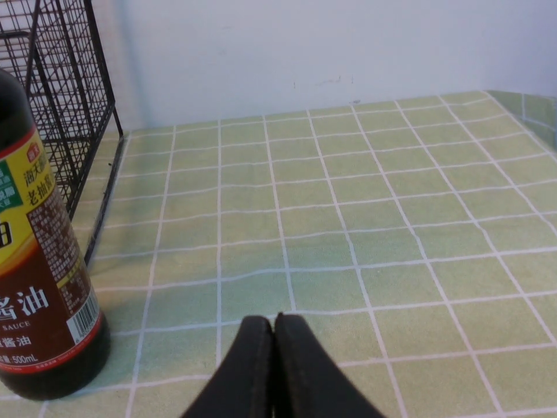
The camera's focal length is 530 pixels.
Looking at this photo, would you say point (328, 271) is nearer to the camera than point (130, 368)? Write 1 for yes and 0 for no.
0
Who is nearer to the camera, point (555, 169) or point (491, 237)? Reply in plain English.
In the depth comparison of point (555, 169) and point (491, 237), the closer one is point (491, 237).
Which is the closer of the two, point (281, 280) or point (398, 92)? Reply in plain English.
Checking point (281, 280) against point (398, 92), the one with less depth is point (281, 280).
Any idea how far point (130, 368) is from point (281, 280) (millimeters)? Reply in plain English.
Point (130, 368) and point (281, 280) sit about 115 mm from each other.
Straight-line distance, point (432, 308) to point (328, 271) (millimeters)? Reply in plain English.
The straight-line distance between point (432, 308) and point (328, 271) is 74 mm.
